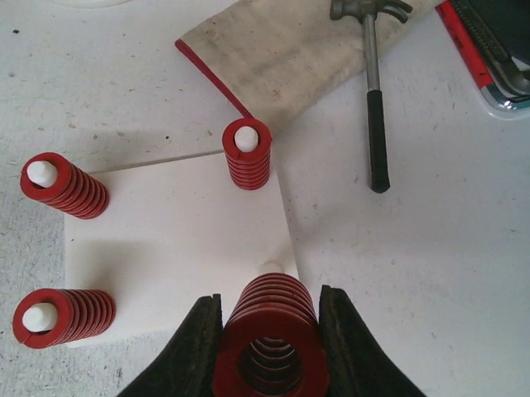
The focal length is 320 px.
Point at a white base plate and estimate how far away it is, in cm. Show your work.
Pixel: (180, 236)
Edges: (65, 264), (286, 226)
Span in the image = sqrt((286 - 65)**2 + (264 - 226)**2) = 224 px
Physical span ~ 15.8 cm
Distance from the camera = focal length * physical span / span in the image = 320 * 15.8 / 224 = 22.6 cm
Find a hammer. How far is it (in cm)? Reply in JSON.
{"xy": [368, 12], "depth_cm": 26.3}
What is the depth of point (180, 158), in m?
0.261
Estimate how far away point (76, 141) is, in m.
0.263
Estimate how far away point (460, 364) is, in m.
0.217
